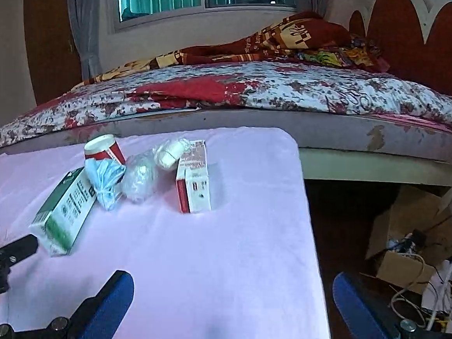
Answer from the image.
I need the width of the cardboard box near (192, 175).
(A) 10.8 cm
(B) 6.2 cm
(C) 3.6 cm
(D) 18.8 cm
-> C
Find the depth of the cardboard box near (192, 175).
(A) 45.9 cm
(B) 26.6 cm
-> B
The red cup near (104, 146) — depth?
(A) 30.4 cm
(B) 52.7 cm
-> A
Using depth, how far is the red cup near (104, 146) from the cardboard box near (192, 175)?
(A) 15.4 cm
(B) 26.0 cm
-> A
